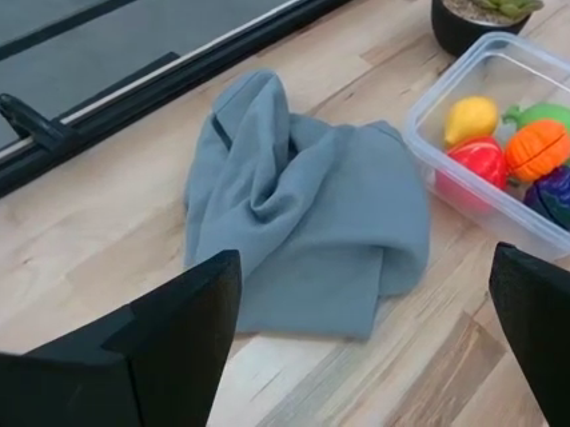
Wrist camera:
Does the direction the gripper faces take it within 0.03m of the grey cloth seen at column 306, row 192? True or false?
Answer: False.
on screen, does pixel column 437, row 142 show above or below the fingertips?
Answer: Above.
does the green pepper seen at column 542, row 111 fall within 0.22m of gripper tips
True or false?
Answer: False.
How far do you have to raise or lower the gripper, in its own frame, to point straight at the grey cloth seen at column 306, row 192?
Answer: Down 4.6cm.
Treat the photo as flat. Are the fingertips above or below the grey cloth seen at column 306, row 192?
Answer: Below.
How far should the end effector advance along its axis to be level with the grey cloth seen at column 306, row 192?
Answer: Approx. 17.8cm.
